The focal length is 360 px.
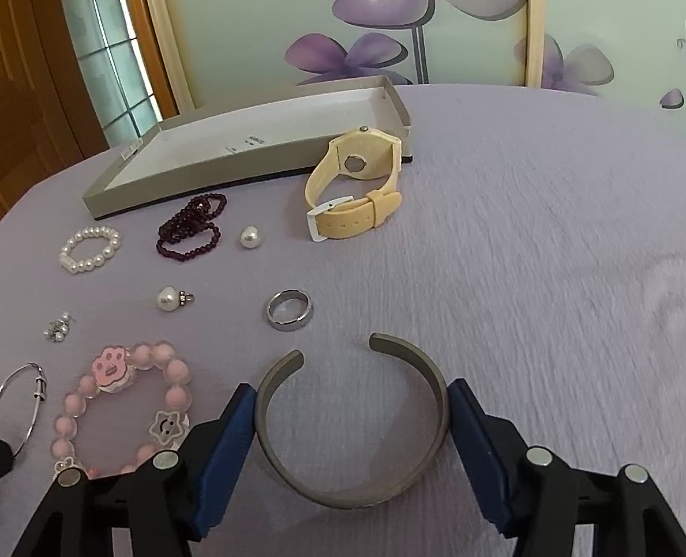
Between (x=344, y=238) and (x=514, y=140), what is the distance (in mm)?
198

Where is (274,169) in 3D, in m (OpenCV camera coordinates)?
(-0.051, -0.083, 0.256)

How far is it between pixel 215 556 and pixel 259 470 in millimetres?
38

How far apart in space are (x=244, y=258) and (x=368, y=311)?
8.3cm

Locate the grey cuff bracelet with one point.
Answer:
(354, 425)

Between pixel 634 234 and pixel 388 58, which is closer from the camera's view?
pixel 634 234

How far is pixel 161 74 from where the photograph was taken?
25.65 inches

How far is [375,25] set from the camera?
62.1cm

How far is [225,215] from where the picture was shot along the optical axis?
23.7 centimetres

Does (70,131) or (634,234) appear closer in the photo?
(634,234)

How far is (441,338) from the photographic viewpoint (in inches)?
5.65

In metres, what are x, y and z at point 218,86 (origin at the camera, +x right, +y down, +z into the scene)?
(-0.292, -0.455, 0.714)

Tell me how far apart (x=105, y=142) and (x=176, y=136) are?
1749 mm

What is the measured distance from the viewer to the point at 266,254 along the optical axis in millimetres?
198

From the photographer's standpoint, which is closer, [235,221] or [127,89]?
[235,221]

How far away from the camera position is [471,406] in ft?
0.31

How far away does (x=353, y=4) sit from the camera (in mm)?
587

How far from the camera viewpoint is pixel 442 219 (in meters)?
0.20

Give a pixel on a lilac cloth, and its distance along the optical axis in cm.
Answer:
(585, 281), 15.3 cm
